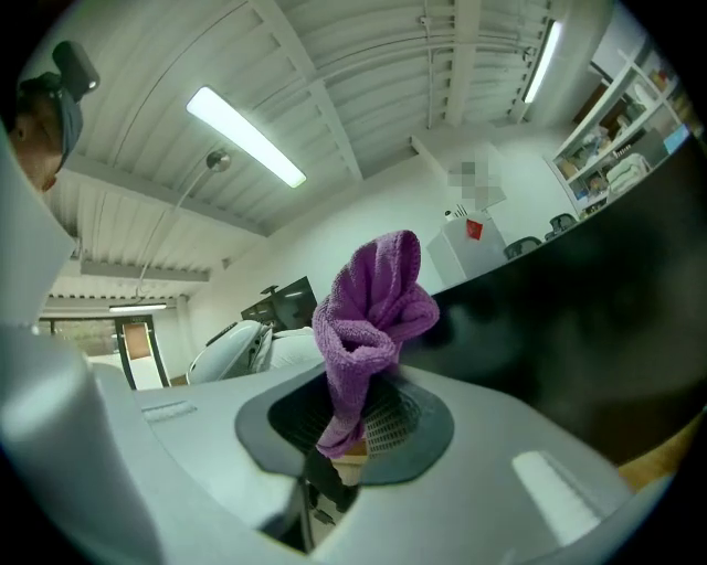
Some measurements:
i need the depth for the point at (487, 238)
(in m) Just the number. 1.09
I need to know: is the point at (482, 160) nearer the camera than the point at (288, 160) is? no
Looking at this photo, would you say the point at (229, 311) is nearer to the camera than the point at (348, 192)? no
I need to know if the point at (399, 151) is closer than 0.8 m to the camera. no
I need the actual distance from the point at (295, 309) to the point at (482, 160), not the on-screen one. (in m) Just the number. 2.73
What depth would a depth sensor at the camera report for the point at (295, 309), in m? Just the number. 1.76
